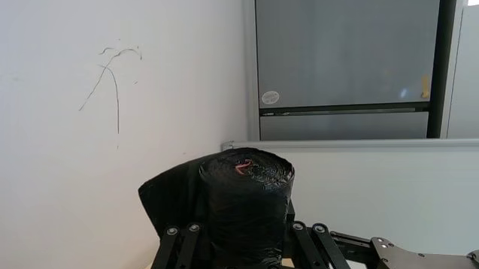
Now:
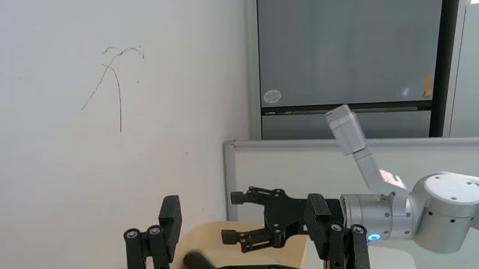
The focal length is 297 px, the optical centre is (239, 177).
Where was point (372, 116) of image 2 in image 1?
[370, 117]
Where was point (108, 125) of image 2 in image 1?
[105, 127]
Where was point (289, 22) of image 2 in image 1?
[287, 23]
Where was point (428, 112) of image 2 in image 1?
[426, 113]
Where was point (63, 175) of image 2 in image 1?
[60, 177]
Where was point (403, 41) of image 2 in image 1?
[401, 42]
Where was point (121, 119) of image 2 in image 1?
[118, 121]
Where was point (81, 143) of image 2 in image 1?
[78, 145]
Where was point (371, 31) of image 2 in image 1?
[368, 32]
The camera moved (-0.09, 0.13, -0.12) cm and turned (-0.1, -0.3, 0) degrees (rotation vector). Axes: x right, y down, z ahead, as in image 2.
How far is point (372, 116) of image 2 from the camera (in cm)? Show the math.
In image 1: (370, 117)
Lens distortion: small
Corrected for the turn = (370, 117) rotated by (0.1, 0.3, 0) degrees = (372, 116)
Shift in x = 372 - 372 = 0 px, too small to triangulate
Estimated depth ≈ 115.2 cm
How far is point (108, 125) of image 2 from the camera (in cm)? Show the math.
In image 1: (105, 127)
Lens distortion: small
Corrected for the turn = (105, 127) rotated by (0.1, 0.3, 0) degrees = (107, 127)
Shift in y = 127 - 125 = 2 px, too small to triangulate
Estimated depth ≈ 49.1 cm
